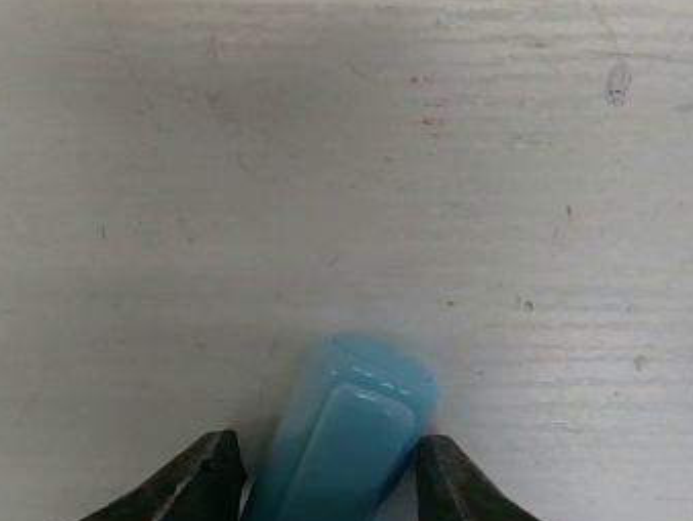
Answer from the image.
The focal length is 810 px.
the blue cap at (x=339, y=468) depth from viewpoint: 14cm
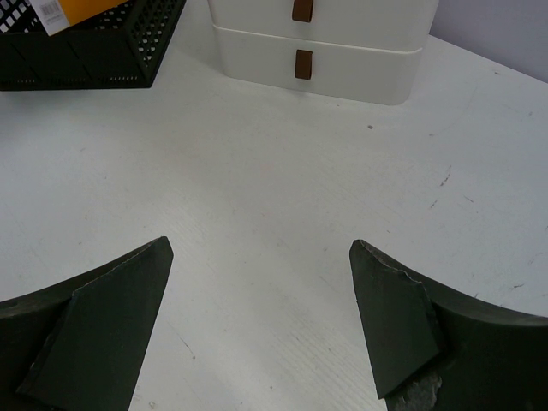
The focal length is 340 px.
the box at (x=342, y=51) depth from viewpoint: 40cm
